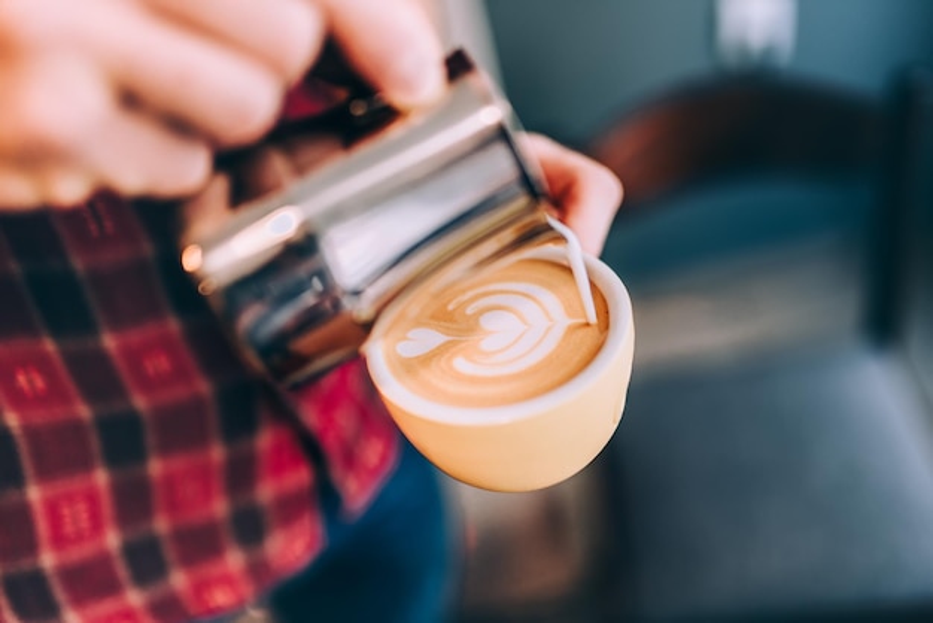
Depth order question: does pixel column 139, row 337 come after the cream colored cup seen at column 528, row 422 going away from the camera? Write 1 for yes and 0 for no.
1
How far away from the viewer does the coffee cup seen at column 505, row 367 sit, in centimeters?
44.6 centimeters or so.
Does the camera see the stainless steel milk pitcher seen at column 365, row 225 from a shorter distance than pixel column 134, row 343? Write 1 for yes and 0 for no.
1
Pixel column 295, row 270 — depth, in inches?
I'd say 17.6 inches.
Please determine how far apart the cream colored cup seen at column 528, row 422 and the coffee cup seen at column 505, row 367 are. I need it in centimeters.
About 3.3 centimeters, straight-line.
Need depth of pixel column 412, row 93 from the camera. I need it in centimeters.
About 46.0 centimeters from the camera.
